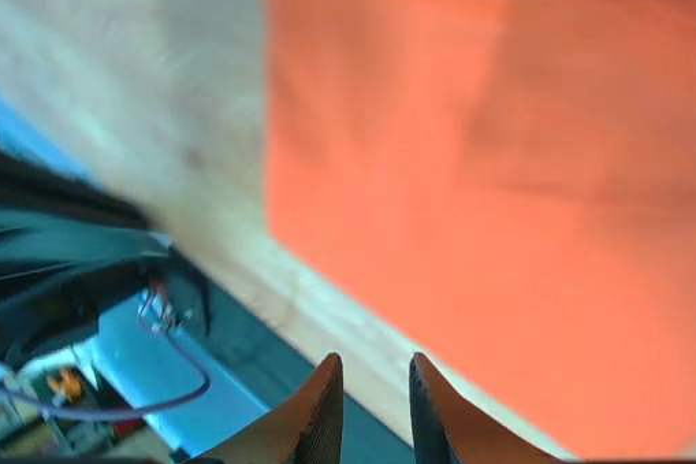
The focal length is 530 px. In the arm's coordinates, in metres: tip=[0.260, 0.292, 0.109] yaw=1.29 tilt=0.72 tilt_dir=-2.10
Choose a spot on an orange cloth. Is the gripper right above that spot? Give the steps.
Orange cloth: at (555, 167)
Spot straight below the gripper: (536, 224)
Gap right in the picture ~ 0.003 m
Gap up in the picture ~ 0.025 m
Picture right, in the arm's axes = (cos(yaw), sin(yaw)) = (cos(1.29), sin(1.29)) = (0.277, 0.961)
Picture up, in the arm's axes = (-sin(yaw), cos(yaw)) = (-0.961, 0.277)
Move = gap right * picture right + gap up * picture up = 0.003 * (0.277, 0.961) + 0.025 * (-0.961, 0.277) = (-0.023, 0.010) m
Target = tip + move = (0.260, 0.292) + (-0.023, 0.010) = (0.237, 0.302) m
Length of the move = sqrt((-0.023)**2 + 0.010**2) = 0.025 m
Lined up (within 0.02 m)? 0.025 >= 0.02, so no
